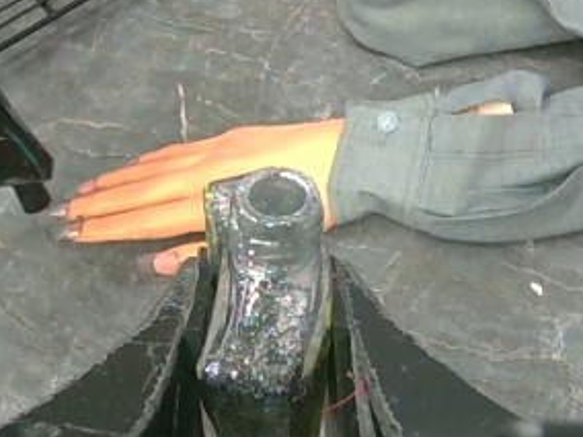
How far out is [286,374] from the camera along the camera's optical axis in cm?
10.7

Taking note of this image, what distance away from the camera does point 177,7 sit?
55.6cm

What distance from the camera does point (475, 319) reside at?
16.06 inches

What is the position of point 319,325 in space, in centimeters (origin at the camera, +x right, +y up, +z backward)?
(0.4, -1.4, -11.0)

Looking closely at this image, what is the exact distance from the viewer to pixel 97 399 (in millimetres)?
85

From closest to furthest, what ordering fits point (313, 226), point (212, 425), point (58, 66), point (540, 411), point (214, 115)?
point (212, 425) → point (313, 226) → point (540, 411) → point (214, 115) → point (58, 66)

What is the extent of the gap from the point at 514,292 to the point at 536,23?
6.32 inches

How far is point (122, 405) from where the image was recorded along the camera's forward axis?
0.275ft

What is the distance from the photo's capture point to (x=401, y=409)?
82mm

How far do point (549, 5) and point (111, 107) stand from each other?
274 millimetres

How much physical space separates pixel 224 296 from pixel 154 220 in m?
0.33

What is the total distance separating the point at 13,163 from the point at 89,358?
0.362 feet

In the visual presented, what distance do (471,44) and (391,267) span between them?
0.492 feet

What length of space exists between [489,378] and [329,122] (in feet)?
0.52

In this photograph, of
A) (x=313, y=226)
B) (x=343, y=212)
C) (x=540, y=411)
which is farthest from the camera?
(x=343, y=212)

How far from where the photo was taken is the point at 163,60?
53.2 centimetres

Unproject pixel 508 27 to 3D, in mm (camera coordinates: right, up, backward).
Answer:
(127, 113, -467)

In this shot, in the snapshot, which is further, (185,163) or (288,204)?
(185,163)

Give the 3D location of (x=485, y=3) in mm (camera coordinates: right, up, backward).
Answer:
(113, 126, -461)

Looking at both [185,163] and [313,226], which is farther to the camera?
[185,163]

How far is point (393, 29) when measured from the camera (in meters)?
0.48

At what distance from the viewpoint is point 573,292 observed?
0.41 meters

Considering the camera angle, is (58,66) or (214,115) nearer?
(214,115)
